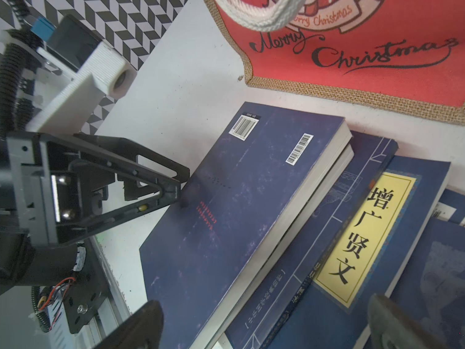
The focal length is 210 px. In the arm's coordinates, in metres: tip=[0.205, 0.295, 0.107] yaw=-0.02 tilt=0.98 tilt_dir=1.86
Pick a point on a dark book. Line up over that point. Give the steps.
Dark book: pixel (459, 209)
Spot straight below the gripper: (285, 306)
Gap right in the picture ≈ 0.115 m
Gap up in the picture ≈ 0.054 m
Picture right, in the arm's axes = (cos(yaw), sin(yaw)) = (cos(-0.02), sin(-0.02)) = (1.000, -0.020)
Picture up, in the arm's axes = (-sin(yaw), cos(yaw)) = (0.020, 1.000)
Move = gap right * picture right + gap up * picture up = 0.115 * (1.000, -0.020) + 0.054 * (0.020, 1.000) = (0.116, 0.052) m
New position = tip + move = (0.205, 0.295) + (0.116, 0.052) = (0.321, 0.347) m
Distance to move = sqrt(0.116^2 + 0.052^2) = 0.127 m
Lined up to begin with (within 0.02 m)? 0.127 >= 0.02, so no
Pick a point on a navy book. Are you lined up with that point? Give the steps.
Navy book: pixel (321, 339)
Spot straight below the gripper: (285, 306)
Gap right in the picture ≈ 0.021 m
Gap up in the picture ≈ -0.017 m
Picture right, in the arm's axes = (cos(yaw), sin(yaw)) = (cos(-0.02), sin(-0.02)) = (1.000, -0.020)
Picture up, in the arm's axes = (-sin(yaw), cos(yaw)) = (0.020, 1.000)
Move = gap right * picture right + gap up * picture up = 0.021 * (1.000, -0.020) + (-0.017) * (0.020, 1.000) = (0.021, -0.017) m
New position = tip + move = (0.205, 0.295) + (0.021, -0.017) = (0.226, 0.278) m
Distance to move = sqrt(0.021^2 + (-0.017)^2) = 0.027 m
Lined up (within 0.02 m)? 0.027 >= 0.02, so no
